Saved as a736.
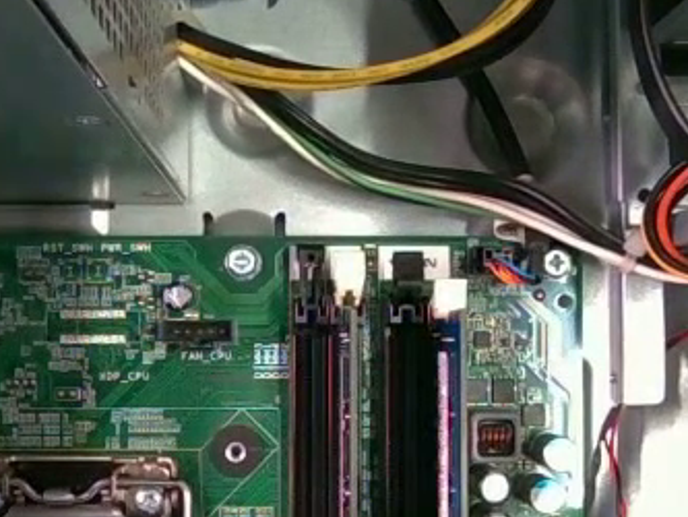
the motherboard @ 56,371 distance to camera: 18.3cm.
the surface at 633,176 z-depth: 20.3cm.
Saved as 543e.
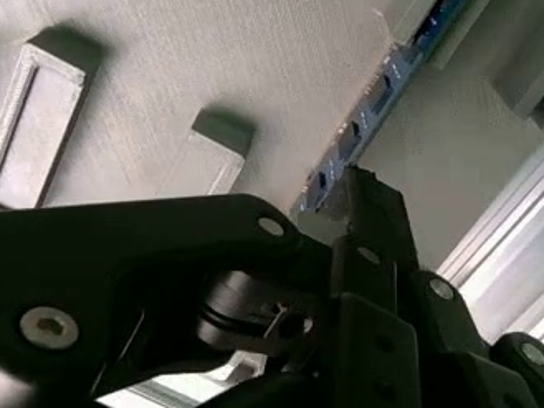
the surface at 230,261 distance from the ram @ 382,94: 7.5cm.
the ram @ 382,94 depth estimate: 16.4cm.
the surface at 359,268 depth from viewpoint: 11.8cm.
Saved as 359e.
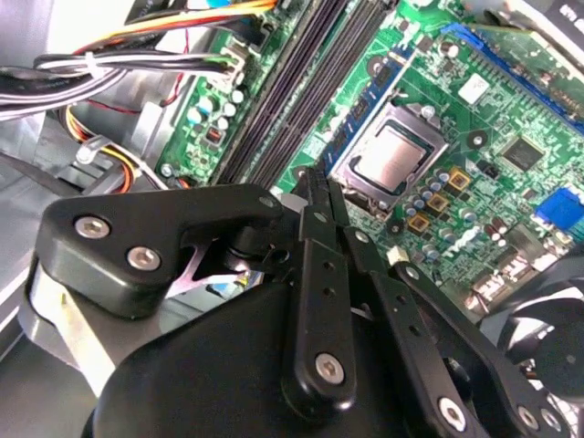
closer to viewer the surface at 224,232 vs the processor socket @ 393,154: The surface at 224,232.
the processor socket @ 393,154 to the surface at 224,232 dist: 14.0cm.
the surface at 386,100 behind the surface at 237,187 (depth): 8.4cm.
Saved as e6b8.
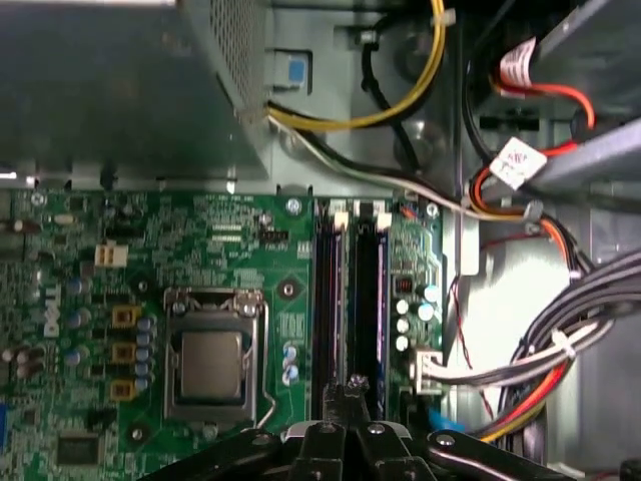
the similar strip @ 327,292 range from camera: 20.3cm.
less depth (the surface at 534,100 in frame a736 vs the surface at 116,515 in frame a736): The surface at 116,515 in frame a736.
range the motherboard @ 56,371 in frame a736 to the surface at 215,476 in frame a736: 4.4cm.
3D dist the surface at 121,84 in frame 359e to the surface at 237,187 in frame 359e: 15.1cm.
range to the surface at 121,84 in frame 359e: 21.8cm.
